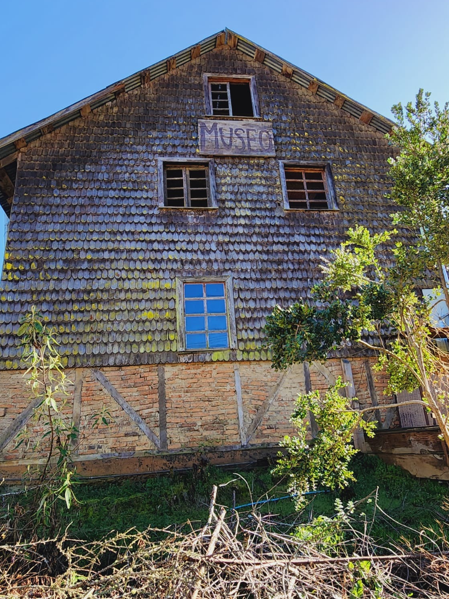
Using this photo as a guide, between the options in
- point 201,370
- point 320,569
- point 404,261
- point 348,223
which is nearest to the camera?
point 320,569

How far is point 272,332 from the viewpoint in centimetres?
635

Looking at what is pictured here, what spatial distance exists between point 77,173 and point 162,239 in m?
2.39

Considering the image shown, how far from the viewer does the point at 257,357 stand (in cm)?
879

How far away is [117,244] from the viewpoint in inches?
370

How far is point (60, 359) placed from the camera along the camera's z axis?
8.13 metres

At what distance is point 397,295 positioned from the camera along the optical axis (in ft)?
20.1

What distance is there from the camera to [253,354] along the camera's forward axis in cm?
880

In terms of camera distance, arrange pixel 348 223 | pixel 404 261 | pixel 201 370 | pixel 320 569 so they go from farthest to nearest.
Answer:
pixel 348 223
pixel 201 370
pixel 404 261
pixel 320 569

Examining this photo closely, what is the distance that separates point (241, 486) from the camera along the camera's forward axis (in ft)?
24.5

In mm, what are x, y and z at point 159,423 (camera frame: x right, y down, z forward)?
(-1137, 2168, 8263)

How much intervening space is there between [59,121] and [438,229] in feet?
26.8

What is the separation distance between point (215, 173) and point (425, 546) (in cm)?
795

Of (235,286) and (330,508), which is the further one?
(235,286)

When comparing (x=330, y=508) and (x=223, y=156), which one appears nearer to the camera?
(x=330, y=508)

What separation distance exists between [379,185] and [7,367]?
8753 millimetres

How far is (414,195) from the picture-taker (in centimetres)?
642

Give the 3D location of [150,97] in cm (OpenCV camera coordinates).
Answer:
(-175, -474, 1103)

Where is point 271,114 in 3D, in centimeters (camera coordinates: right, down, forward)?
(113, -442, 1123)

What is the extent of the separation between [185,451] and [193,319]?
2.42 metres

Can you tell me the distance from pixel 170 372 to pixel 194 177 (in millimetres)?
4514

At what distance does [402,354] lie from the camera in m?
6.84

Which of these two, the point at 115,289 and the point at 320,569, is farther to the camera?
the point at 115,289
